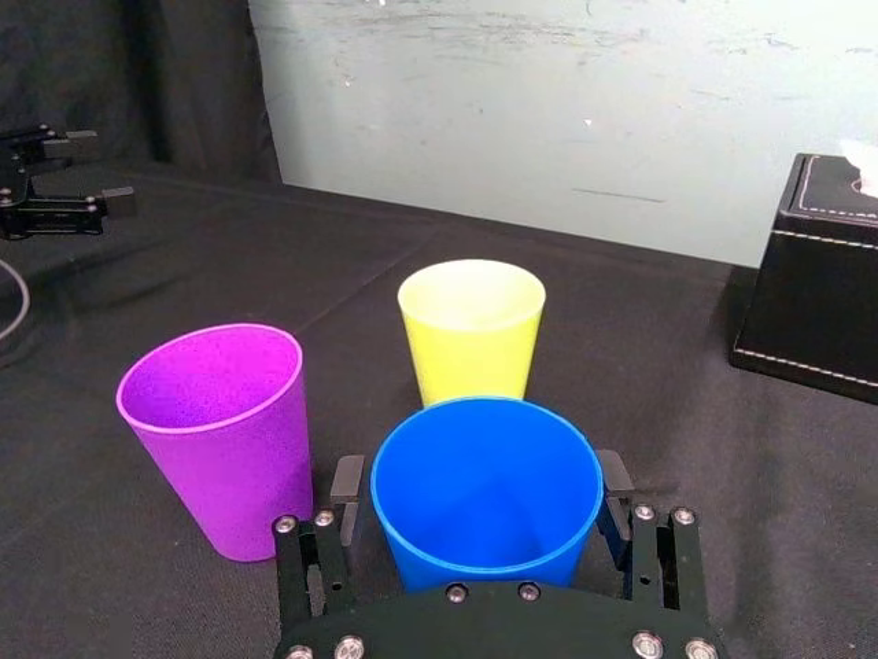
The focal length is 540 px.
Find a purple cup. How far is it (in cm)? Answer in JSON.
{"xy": [211, 401], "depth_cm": 22.6}
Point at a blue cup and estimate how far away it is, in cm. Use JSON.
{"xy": [489, 483], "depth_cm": 19.3}
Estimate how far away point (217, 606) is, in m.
0.205
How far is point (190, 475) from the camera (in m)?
0.180
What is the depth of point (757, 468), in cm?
25.3
